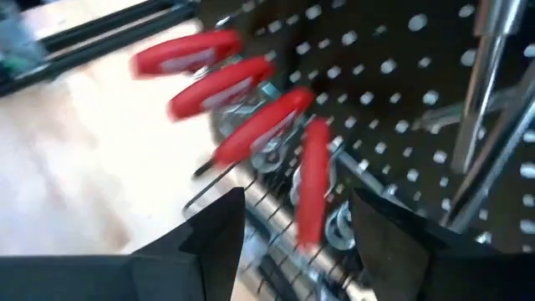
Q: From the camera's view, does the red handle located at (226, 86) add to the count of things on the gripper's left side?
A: Yes.
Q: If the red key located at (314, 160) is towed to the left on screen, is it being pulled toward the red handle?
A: Yes.
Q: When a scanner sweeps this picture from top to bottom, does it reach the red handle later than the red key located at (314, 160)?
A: No.
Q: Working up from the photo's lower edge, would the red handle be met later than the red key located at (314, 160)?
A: Yes.
